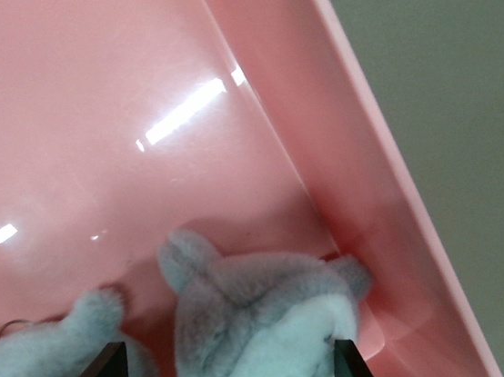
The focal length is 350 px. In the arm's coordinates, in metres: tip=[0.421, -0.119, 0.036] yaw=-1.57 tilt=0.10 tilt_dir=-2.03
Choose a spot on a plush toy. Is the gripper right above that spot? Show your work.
Plush toy: at (261, 318)
Spot straight below the gripper: (230, 347)
Error right in the picture ≈ 0.011 m
Error up in the picture ≈ 0.024 m
Picture right, in the arm's axes = (cos(yaw), sin(yaw)) = (cos(-1.57), sin(-1.57)) = (0.001, -1.000)
Picture up, in the arm's axes = (-sin(yaw), cos(yaw)) = (1.000, 0.001)
Move = error right × picture right + error up × picture up = 0.011 × (0.001, -1.000) + 0.024 × (1.000, 0.001) = (0.024, -0.011) m
New position = tip + move = (0.421, -0.119) + (0.024, -0.011) = (0.445, -0.130) m
Distance to move = √(0.024² + (-0.011)²) = 0.026 m
Lined up (within 0.02 m)? 0.026 ≥ 0.02, so no
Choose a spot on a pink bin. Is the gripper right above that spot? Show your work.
Pink bin: at (126, 122)
Spot straight below the gripper: (230, 347)
Error right in the picture ≈ -0.051 m
Error up in the picture ≈ 0.106 m
Picture right, in the arm's axes = (cos(yaw), sin(yaw)) = (cos(-1.57), sin(-1.57)) = (0.001, -1.000)
Picture up, in the arm's axes = (-sin(yaw), cos(yaw)) = (1.000, 0.001)
Move = error right × picture right + error up × picture up = -0.051 × (0.001, -1.000) + 0.106 × (1.000, 0.001) = (0.106, 0.051) m
New position = tip + move = (0.421, -0.119) + (0.106, 0.051) = (0.527, -0.068) m
Distance to move = √(0.106² + 0.051²) = 0.118 m
Lined up (within 0.02 m)? 0.118 ≥ 0.02, so no
